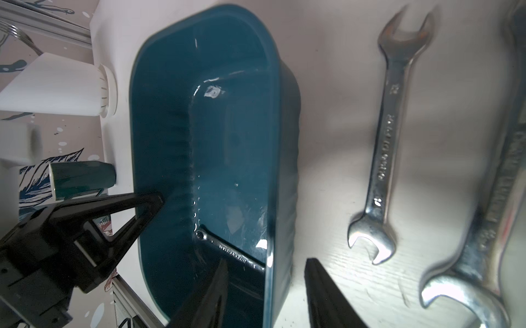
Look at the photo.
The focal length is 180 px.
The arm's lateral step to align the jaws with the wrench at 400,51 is 8.4cm to the right.
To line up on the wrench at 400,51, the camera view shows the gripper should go up.
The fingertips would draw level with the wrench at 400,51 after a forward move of 6.7cm.
